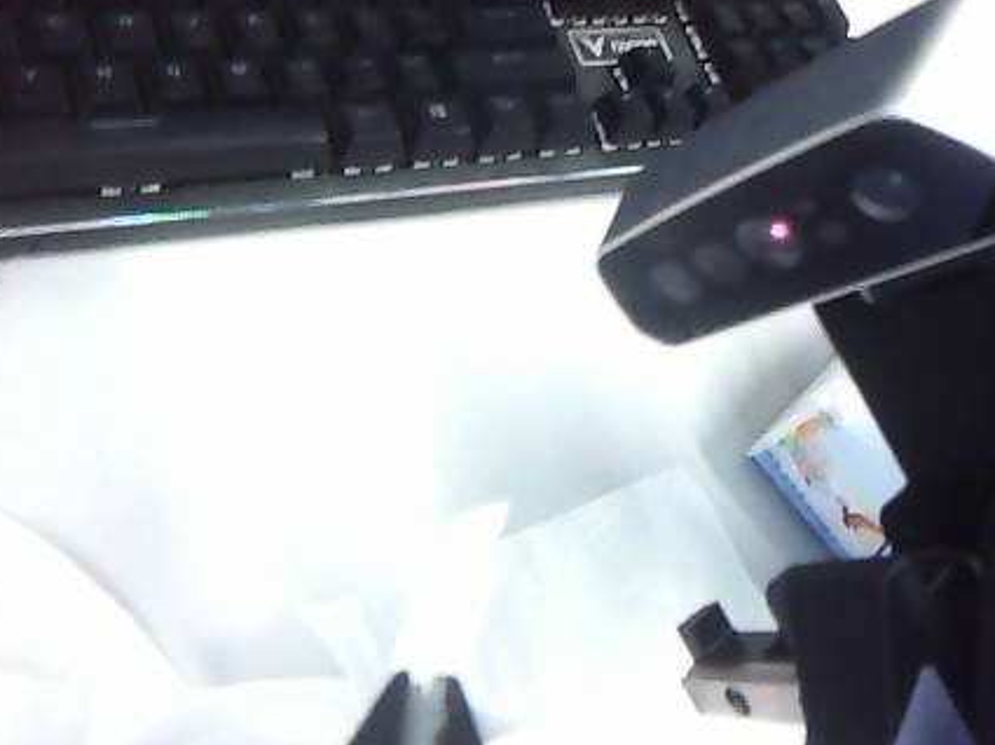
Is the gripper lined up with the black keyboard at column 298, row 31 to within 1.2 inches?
Nope
